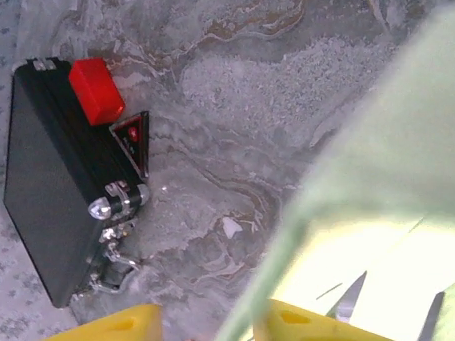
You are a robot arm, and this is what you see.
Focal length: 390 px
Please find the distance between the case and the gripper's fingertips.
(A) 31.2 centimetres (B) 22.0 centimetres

A

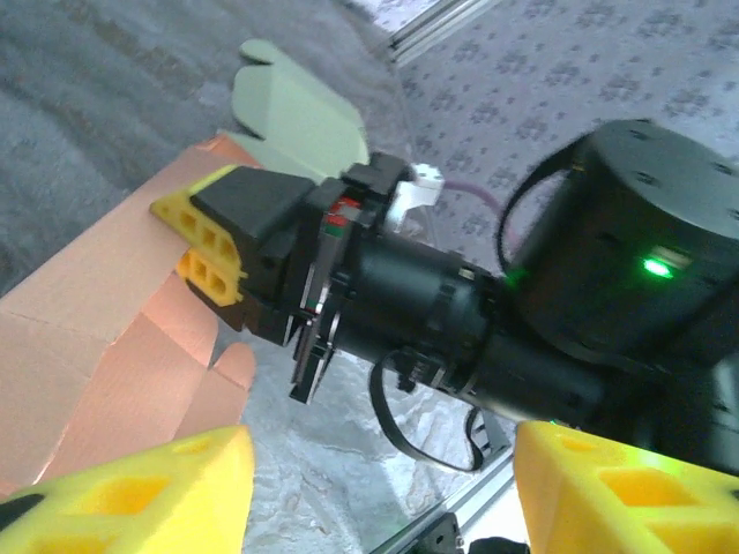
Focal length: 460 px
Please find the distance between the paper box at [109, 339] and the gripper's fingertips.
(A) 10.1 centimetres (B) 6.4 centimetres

A

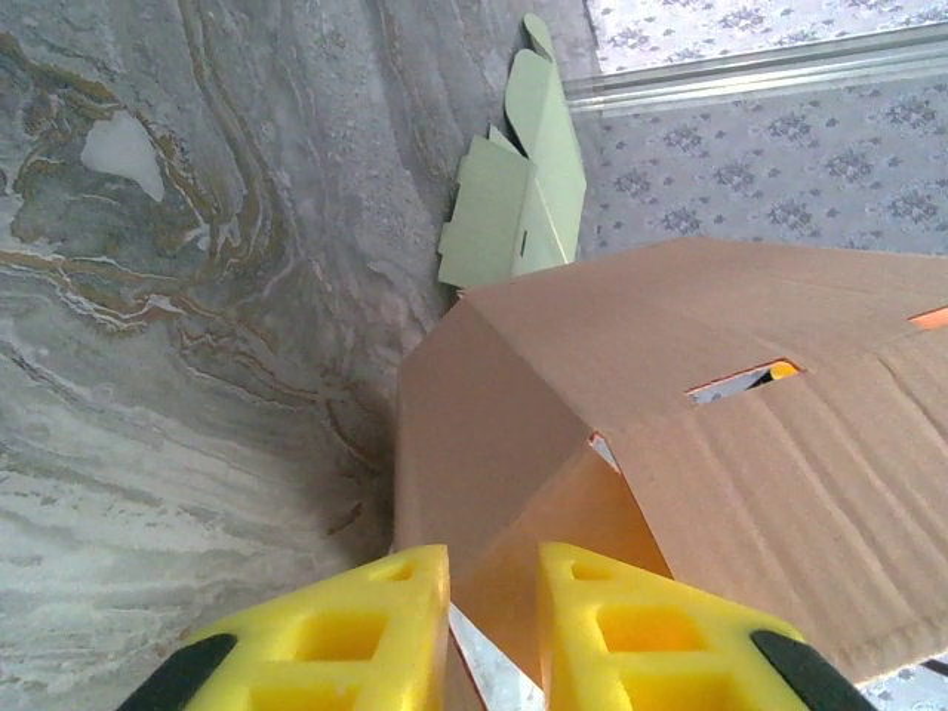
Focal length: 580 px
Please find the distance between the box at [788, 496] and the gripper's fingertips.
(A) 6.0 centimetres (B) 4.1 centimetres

A

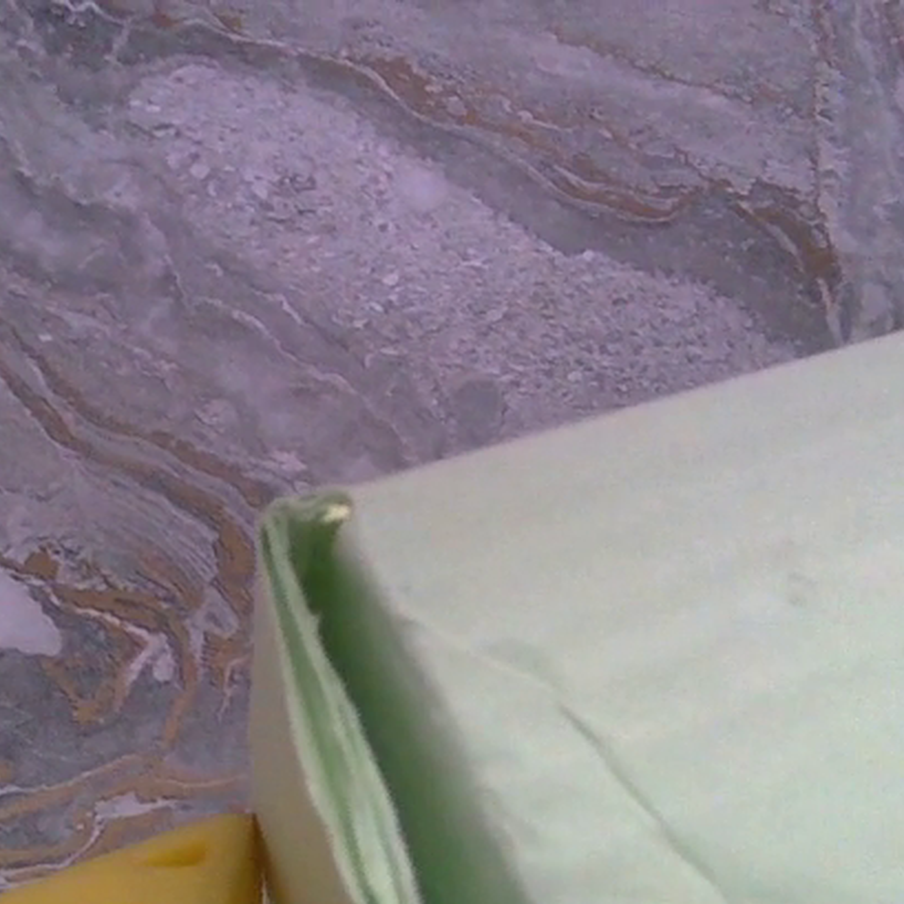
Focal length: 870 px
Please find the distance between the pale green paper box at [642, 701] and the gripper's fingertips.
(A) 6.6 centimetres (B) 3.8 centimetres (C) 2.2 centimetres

B

